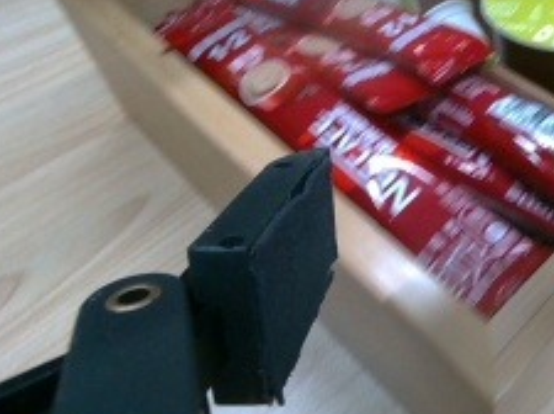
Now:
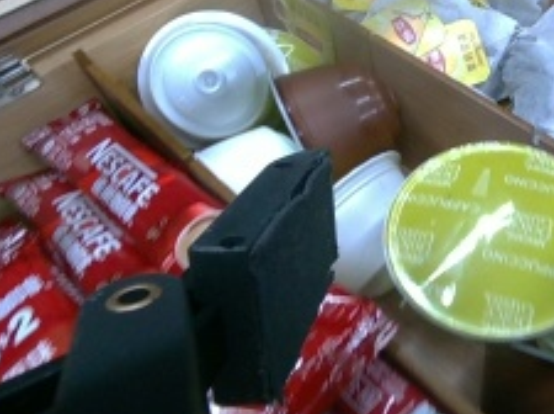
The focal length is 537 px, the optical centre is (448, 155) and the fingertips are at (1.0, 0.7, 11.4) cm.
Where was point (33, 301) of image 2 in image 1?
[242, 28]
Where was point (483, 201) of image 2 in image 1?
out of view
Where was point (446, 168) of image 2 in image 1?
out of view
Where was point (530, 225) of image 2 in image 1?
out of view
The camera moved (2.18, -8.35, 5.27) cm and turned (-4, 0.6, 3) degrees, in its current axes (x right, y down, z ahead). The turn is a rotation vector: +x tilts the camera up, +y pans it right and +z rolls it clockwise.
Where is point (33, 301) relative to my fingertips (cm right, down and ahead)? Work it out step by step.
Match in image 1: (242, 28)
Lens distortion: small
Corrected for the turn = (242, 28) rotated by (4, -0.6, -3) degrees = (224, -1)
Shift in y = -1 - 301 = -302 px
Pixels from centre = -1 - 155 = -156 px
Depth = (focal length * move down - pixels from centre * move ahead) / shift = (537 * (-8.35) - (-156) * 5.27) / (-302) = (-4483.95 - (-822.12)) / (-302) = -3661.83 / (-302) = 12.1 cm
Right of the camera = (x - centre x) * depth / focal length = (33 - 448) * 12.1 / 537 = -9.4 cm
Down from the camera = (y - centre y) * depth / focal length = (301 - 155) * 12.1 / 537 = 3.3 cm
From the fingertips = (right, down, depth) - fingertips = (-9.4, 3.3, 12.1) - (1.0, 0.7, 11.4) = (-10.4, 2.6, 0.7) cm
Between the fingers? no
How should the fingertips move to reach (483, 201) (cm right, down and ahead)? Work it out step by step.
Match in image 1: out of view, so can't triangulate
Estimated depth ~ 13.0 cm
Right of the camera = (x - centre x) * depth / focal length = (483 - 448) * 13.0 / 537 = 0.8 cm
Down from the camera = (y - centre y) * depth / focal length = (201 - 155) * 13.0 / 537 = 1.1 cm
From the fingertips = (right, down, depth) - fingertips = (0.8, 1.1, 13.0) - (1.0, 0.7, 11.4) = (-0.2, 0.4, 1.6) cm
Between the fingers? maybe
